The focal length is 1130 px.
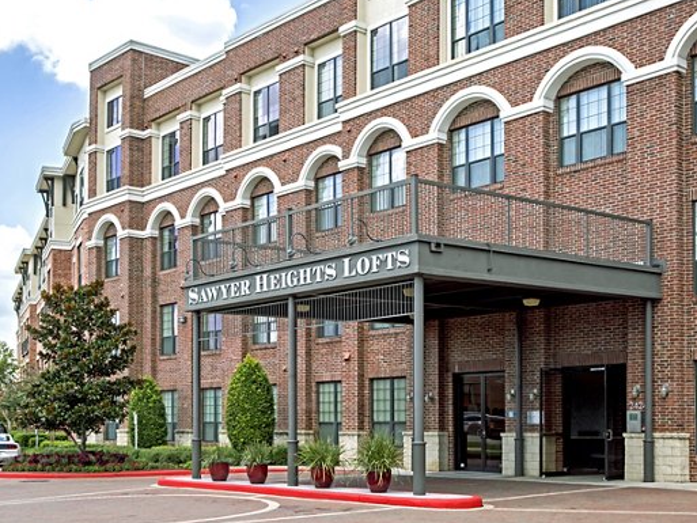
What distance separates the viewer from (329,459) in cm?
2185

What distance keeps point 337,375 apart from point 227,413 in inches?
160

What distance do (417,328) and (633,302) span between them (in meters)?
6.64

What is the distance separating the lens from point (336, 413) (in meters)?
34.5

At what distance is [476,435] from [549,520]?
40.2 ft

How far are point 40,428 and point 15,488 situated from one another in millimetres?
6743

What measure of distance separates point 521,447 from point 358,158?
407 inches

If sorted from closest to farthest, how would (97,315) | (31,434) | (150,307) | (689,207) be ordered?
(689,207)
(97,315)
(150,307)
(31,434)

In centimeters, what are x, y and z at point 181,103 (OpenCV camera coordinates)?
(-642, -605, 4342)

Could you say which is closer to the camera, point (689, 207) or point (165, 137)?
point (689, 207)

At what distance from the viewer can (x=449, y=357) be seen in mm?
29732

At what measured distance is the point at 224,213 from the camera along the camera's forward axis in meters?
39.9

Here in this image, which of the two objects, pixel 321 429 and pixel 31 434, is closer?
pixel 321 429

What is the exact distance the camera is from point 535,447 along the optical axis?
87.2 ft

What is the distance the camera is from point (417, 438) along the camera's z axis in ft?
65.5

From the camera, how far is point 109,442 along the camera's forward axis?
47.3m

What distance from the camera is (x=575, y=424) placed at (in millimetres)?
26591

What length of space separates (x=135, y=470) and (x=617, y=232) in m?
16.5

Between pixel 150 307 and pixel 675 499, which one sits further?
pixel 150 307

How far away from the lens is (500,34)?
2856 cm

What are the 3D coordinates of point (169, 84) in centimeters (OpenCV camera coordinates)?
(-704, -693, 4439)

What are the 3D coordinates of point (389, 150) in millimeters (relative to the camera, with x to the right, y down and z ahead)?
(1161, -3175, 32193)

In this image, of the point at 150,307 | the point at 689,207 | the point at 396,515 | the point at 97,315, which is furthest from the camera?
the point at 150,307
